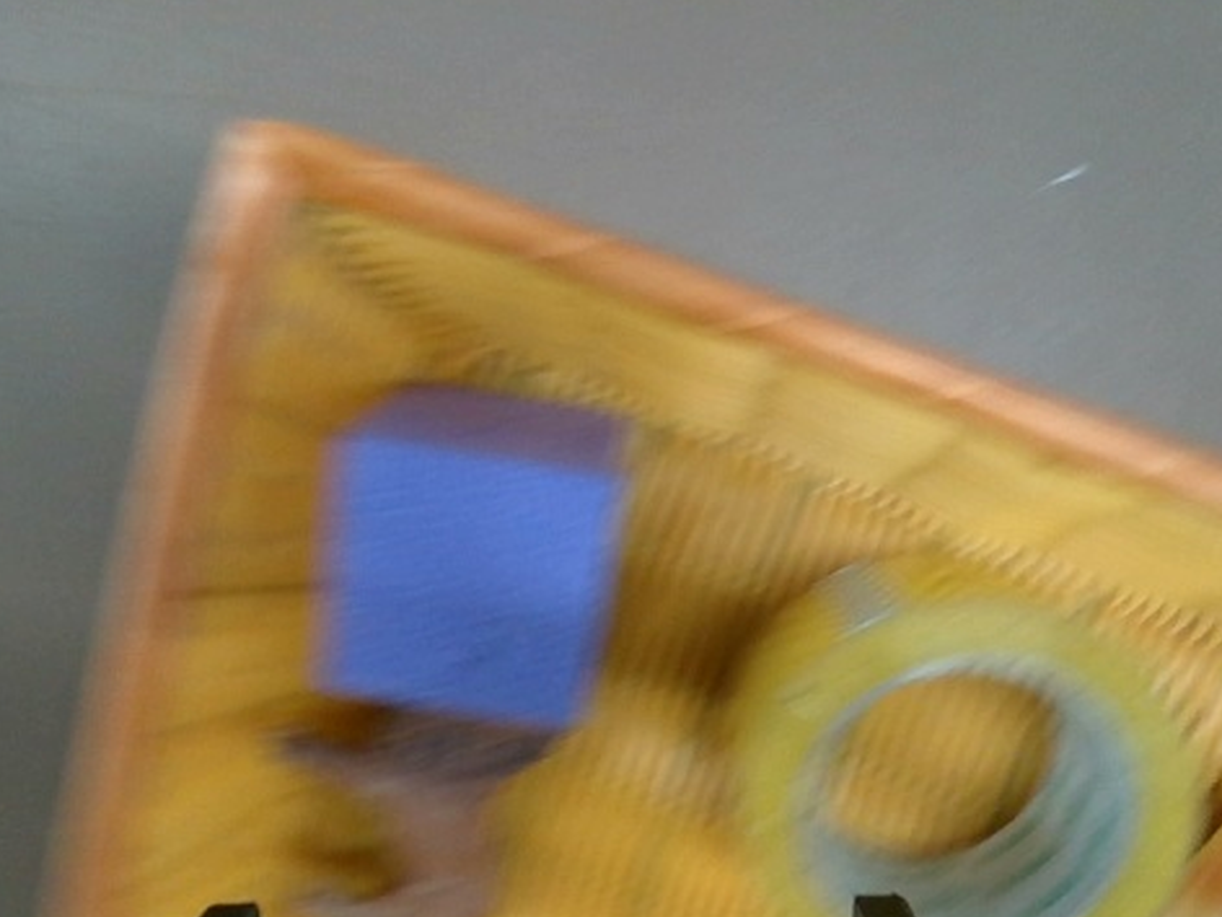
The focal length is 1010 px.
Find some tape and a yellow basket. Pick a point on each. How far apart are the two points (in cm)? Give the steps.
Tape: pixel (1031, 907), depth ≈ 25.5 cm
Yellow basket: pixel (803, 446), depth ≈ 25.4 cm
Offset in the image plane ≈ 13.2 cm
Depth offset = 25.5 − 25.4 = 0.1 cm
Straight-line distance = √(offset in the image plane² + depth offset²) = √(13.2² + 0.1²) = 13.2 cm
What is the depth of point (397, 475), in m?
0.207
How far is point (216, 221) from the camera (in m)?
0.202
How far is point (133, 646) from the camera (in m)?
0.223
